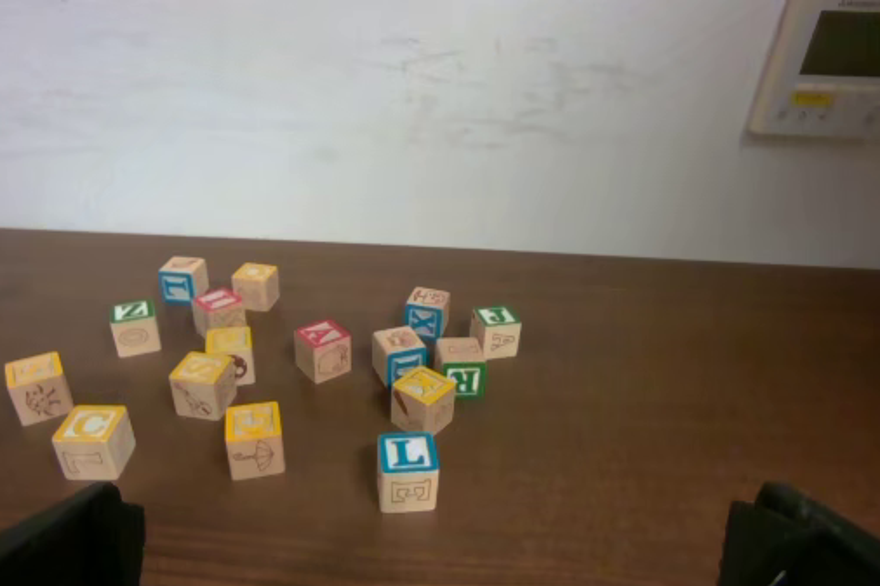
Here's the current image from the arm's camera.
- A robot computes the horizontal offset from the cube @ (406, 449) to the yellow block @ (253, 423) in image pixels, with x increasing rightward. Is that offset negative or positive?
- negative
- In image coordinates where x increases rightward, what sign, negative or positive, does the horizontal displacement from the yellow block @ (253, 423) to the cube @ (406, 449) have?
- positive
